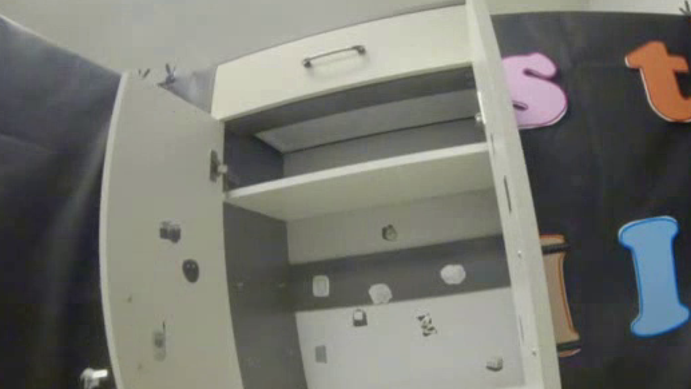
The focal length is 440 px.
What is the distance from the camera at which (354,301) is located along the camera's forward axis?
0.889 metres

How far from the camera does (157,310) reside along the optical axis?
1.700 feet

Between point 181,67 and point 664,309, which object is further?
point 181,67

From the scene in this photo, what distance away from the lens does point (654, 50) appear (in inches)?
35.61

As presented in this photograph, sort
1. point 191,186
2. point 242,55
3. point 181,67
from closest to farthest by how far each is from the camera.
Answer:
point 191,186, point 242,55, point 181,67

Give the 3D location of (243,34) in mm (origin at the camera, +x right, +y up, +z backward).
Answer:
(-664, 1095, -2397)

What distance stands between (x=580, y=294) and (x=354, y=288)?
499 mm

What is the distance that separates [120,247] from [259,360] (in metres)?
0.377

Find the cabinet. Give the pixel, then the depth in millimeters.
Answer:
(386,282), 875 millimeters

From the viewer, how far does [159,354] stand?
49.4 cm

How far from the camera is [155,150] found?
588 millimetres

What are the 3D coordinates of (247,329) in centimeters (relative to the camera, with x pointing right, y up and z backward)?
(-18.5, -26.4, -71.9)

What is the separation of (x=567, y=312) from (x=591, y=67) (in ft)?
2.349

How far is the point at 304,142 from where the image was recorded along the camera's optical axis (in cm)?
95.0

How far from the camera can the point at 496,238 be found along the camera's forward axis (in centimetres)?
81.7

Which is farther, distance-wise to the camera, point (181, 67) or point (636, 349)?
point (181, 67)

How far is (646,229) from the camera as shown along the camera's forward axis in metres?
0.788

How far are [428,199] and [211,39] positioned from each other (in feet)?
6.933
